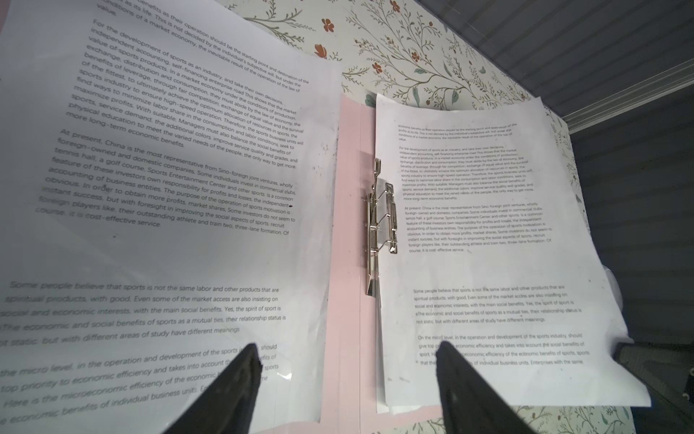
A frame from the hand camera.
Roughly how far is the spot at pixel <483, 201> from the spot at pixel <492, 371> in the actual scene? In millimeters, please. Format: JSON
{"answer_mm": 156}
Using depth, how far is the spot at pixel <260, 158> from the spot at pixel <449, 210>? In millimeters, please. Format: JSON
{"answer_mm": 202}
In this photo, does the spot at pixel <492, 371> lie less than 100 mm from the point the shot was taken from? Format: JSON
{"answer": false}
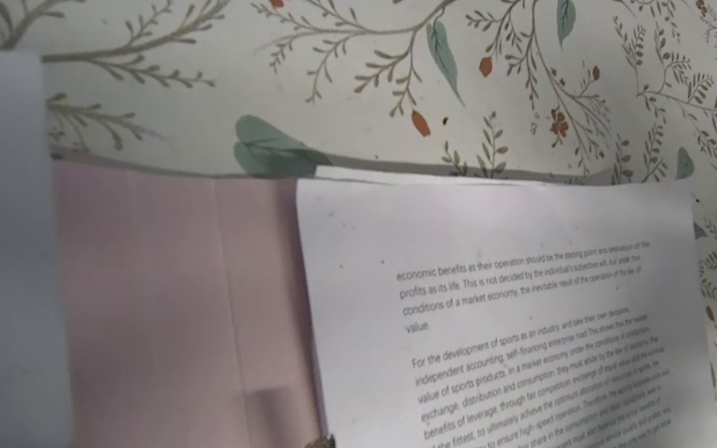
Roughly how far is the spot at pixel <184, 403> from the spot at pixel <623, 372> in the actual scene? In millimeters, please. Format: JSON
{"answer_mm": 188}
Using depth, how far is the spot at pixel <490, 356> from the spot at pixel <481, 335>? In millimeters, please. Format: JSON
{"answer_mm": 9}
In this photo, does the spot at pixel <490, 356> lie less than 370 mm from the point the shot was taken from? Format: JSON
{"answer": true}
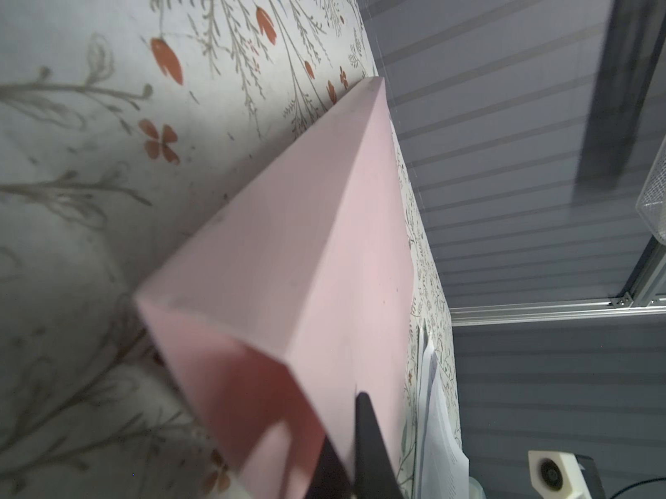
Roughly how far is the spot at pixel <620, 297> from the spot at pixel <497, 423> in the actual scene? In millimeters, please. Format: JSON
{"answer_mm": 435}
Using depth, how far is the spot at pixel <388, 18> from the spot at pixel <652, 401>? In millimeters, please. Format: JSON
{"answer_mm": 883}
In this photo, does the spot at pixel <652, 401> lie less than 1000 mm from the point the shot was taken from? Format: JSON
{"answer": true}
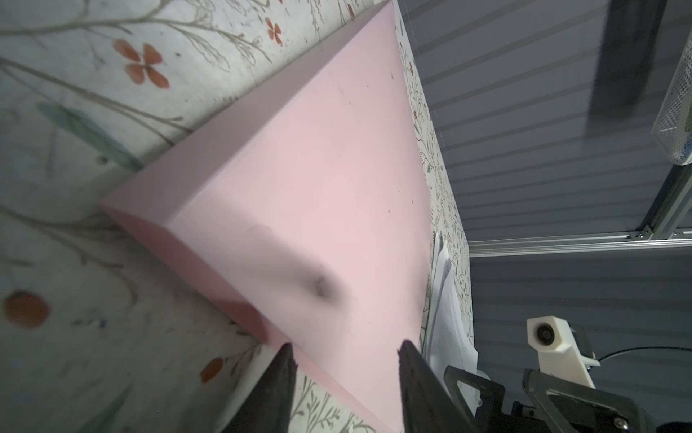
Roughly how far is the spot at pixel <561, 40> from the spot at pixel <332, 141> in the actual scene? In millimeters, please. Format: JSON
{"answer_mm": 508}
Using depth, how far is the spot at pixel <204, 24> from the spot at pixel <86, 143>? In millimeters, please. Format: JSON
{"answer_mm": 63}
In this photo, does the spot at pixel <487, 396> lie less than 200 mm from the point the shot was taken from? Format: JSON
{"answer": false}
